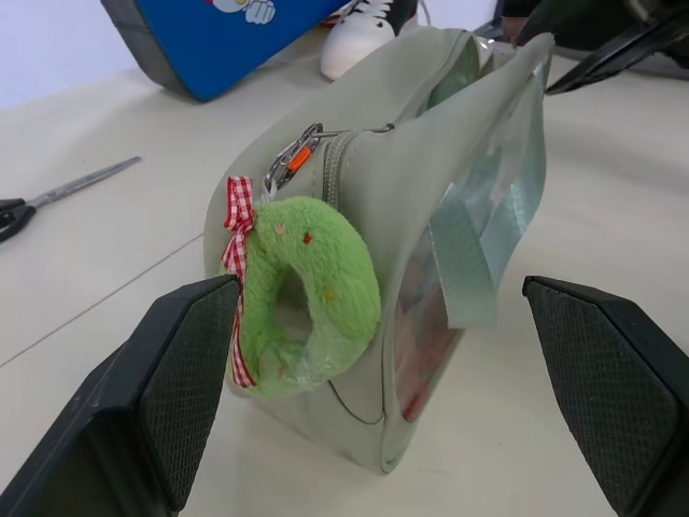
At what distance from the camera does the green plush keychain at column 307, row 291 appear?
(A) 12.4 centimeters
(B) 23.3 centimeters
(A) 12.4 centimeters
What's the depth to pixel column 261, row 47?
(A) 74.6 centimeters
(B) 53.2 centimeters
(B) 53.2 centimeters
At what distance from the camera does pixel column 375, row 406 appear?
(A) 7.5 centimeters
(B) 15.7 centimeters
(B) 15.7 centimeters
